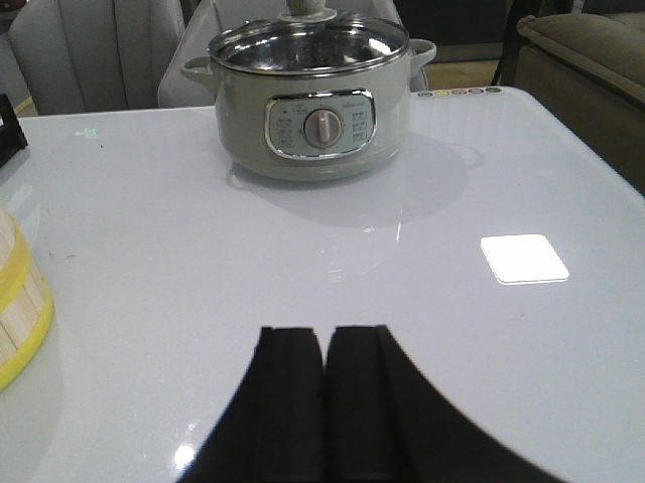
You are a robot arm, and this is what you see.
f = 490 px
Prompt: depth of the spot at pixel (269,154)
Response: Approx. 555mm

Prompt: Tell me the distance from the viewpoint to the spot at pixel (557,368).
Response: Approx. 366mm

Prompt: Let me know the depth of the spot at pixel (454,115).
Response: Approx. 753mm

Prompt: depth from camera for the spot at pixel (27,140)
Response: Approx. 737mm

